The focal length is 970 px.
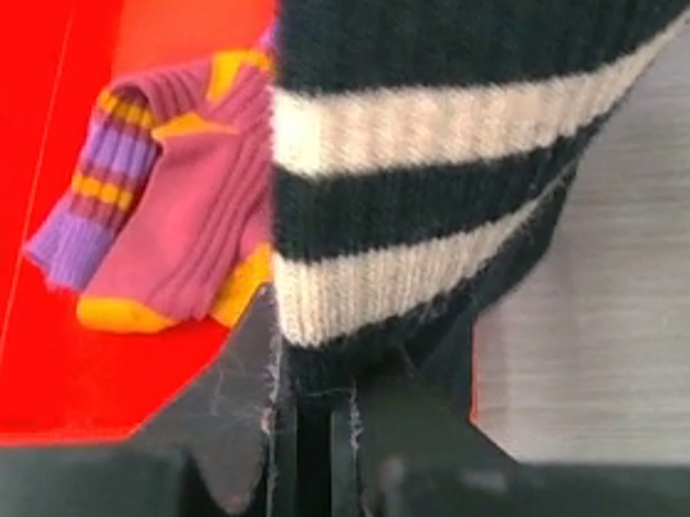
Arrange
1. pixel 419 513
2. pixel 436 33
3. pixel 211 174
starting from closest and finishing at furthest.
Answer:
pixel 419 513 → pixel 436 33 → pixel 211 174

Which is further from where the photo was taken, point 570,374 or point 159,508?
point 570,374

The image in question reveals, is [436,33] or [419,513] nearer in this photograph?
[419,513]

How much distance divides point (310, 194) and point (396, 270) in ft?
0.050

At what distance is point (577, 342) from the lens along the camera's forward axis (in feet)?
1.603

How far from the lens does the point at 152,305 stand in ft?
1.677

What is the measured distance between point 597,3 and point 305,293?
0.126 feet

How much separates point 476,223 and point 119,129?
48.3 cm

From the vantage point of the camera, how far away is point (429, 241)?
0.098 m

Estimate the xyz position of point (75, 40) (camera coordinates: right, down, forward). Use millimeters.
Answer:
(-184, -149, 652)

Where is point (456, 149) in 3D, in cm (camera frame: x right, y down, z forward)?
(1.1, -1.0, 9.1)

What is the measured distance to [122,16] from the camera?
655 millimetres

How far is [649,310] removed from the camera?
487mm

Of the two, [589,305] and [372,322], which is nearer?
[372,322]

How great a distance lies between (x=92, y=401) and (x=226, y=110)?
18.2cm

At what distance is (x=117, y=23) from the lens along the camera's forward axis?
65.2 cm

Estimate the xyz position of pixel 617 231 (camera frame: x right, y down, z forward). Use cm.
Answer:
(14.3, -1.5, 51.0)

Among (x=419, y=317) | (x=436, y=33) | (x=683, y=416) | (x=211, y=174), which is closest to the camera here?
(x=436, y=33)

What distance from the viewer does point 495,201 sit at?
0.336 ft

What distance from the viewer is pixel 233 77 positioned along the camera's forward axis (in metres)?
0.584

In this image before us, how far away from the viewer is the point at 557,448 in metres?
0.467
